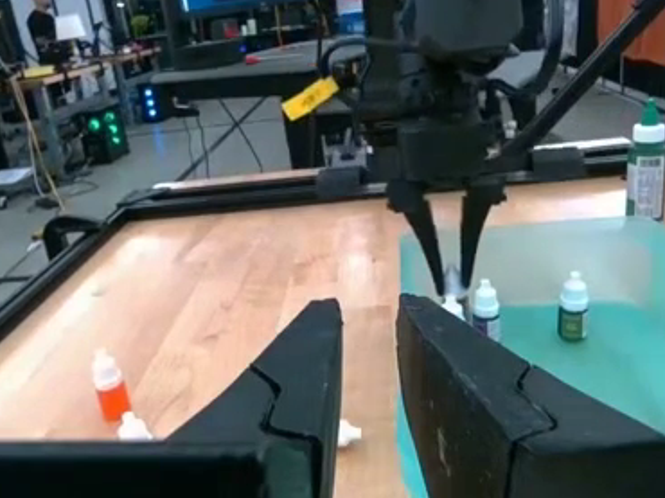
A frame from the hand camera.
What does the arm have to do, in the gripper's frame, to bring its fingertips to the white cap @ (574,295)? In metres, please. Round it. 0.17 meters to the right; 0.14 meters down; 0.26 meters forward
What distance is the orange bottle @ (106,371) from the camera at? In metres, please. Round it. 0.39 meters
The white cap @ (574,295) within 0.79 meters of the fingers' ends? Yes
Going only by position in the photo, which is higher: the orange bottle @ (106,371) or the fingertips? The fingertips
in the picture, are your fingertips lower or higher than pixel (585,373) Higher
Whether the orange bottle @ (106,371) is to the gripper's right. No
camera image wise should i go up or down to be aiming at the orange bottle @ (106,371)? Down
